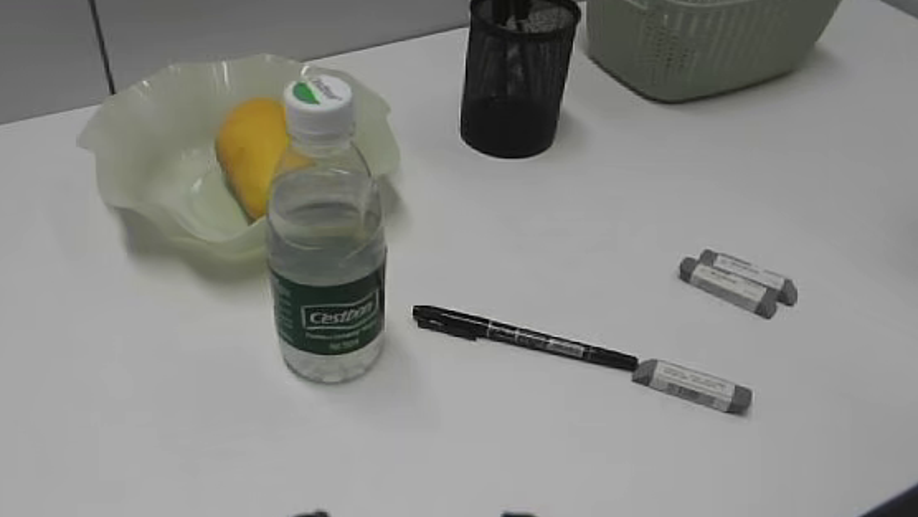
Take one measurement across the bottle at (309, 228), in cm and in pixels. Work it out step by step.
True span: about 5.7 cm
Opposite edges: (268, 228), (382, 228)
Span in pixels = 382 - 268 = 114 px
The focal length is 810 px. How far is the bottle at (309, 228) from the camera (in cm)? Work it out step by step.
Distance from the camera = focal length * true span / span in pixels = 810 * 5.7 / 114 = 40.5 cm
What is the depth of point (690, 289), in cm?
53.1
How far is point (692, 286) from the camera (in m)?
0.534
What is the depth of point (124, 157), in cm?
56.0
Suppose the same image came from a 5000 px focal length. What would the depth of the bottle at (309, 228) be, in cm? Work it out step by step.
Distance from the camera = focal length * true span / span in pixels = 5000 * 5.7 / 114 = 250.0 cm
